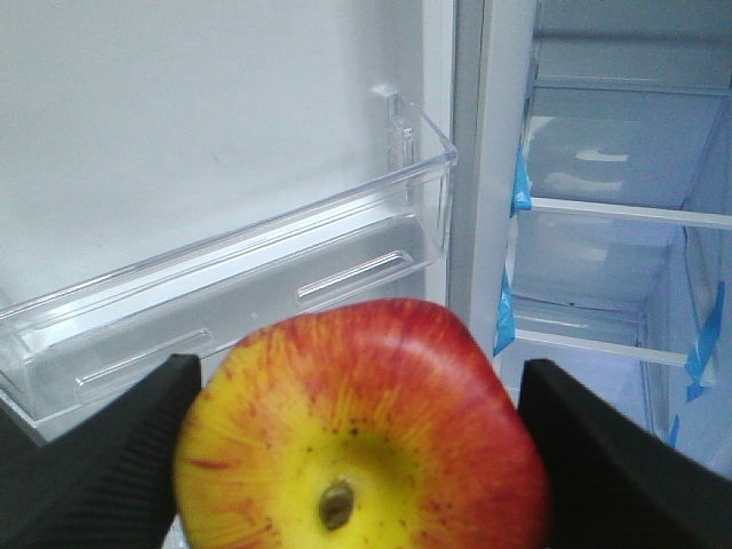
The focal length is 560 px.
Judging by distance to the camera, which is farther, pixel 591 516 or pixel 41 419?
pixel 41 419

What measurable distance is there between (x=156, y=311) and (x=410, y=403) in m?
0.31

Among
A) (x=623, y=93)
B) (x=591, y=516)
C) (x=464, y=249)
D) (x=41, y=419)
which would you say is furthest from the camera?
(x=623, y=93)

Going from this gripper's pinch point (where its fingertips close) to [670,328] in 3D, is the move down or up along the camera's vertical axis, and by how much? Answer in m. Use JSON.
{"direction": "down", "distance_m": 0.101}

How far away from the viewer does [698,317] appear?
859 millimetres

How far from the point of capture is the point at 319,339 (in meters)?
0.10

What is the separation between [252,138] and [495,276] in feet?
1.38

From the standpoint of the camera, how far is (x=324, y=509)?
0.09 meters

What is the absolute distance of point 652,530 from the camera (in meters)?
0.07

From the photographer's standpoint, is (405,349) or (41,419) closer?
(405,349)

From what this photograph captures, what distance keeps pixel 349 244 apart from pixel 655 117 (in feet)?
2.33

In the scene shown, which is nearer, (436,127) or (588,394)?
(588,394)

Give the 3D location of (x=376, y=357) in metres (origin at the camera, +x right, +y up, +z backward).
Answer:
(0.002, -0.017, -0.096)

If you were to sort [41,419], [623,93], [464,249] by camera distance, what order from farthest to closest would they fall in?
1. [623,93]
2. [464,249]
3. [41,419]

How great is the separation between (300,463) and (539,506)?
0.04 m

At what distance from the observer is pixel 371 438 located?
0.09m

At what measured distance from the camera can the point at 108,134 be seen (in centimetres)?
31.7

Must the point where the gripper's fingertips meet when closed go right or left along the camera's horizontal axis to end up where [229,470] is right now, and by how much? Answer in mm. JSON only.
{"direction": "left", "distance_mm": 22}

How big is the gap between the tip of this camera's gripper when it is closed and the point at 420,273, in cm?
35.5

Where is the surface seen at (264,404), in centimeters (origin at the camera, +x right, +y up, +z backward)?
(-1.7, -2.5, -9.4)

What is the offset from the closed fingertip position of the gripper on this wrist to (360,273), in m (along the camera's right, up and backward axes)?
(-0.004, 0.017, -0.261)

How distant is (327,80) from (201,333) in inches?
7.05

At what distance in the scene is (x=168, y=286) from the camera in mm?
378

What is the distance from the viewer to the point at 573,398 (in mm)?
98

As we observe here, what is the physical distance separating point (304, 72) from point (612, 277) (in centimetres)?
99.5

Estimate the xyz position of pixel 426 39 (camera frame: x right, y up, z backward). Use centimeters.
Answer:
(3.6, 13.3, -35.0)

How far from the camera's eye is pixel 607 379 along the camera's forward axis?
1262 millimetres
